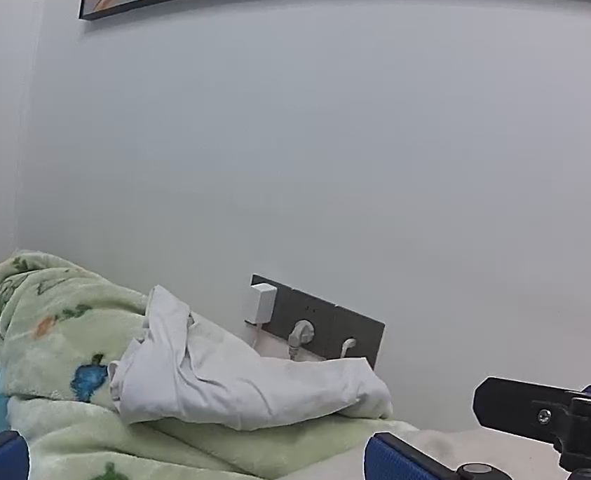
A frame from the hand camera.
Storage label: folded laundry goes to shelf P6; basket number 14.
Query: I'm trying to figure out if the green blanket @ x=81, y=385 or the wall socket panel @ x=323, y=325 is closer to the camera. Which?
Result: green blanket
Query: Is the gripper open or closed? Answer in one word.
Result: Open
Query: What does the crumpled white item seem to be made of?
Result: It seems to be made of soft fabric.
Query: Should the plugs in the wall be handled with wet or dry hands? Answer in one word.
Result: Dry
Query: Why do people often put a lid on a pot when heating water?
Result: A lid keeps the heat in, so the water boils faster.
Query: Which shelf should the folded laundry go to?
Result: Shelf P6
